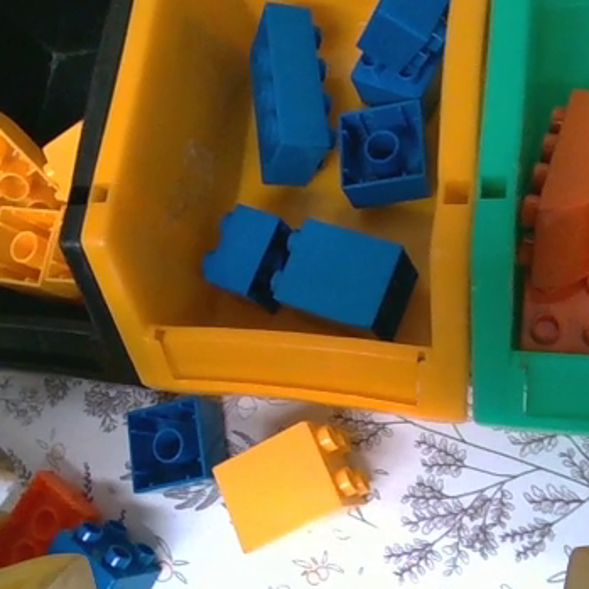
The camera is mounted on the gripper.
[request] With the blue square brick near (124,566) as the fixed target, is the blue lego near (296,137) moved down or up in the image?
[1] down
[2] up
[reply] [1] down
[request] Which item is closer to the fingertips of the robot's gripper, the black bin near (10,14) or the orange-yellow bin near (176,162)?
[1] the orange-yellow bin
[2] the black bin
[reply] [1] the orange-yellow bin
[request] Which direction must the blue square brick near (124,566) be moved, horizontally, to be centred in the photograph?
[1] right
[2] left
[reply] [1] right
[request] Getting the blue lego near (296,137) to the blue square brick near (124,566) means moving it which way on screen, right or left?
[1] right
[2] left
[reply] [2] left
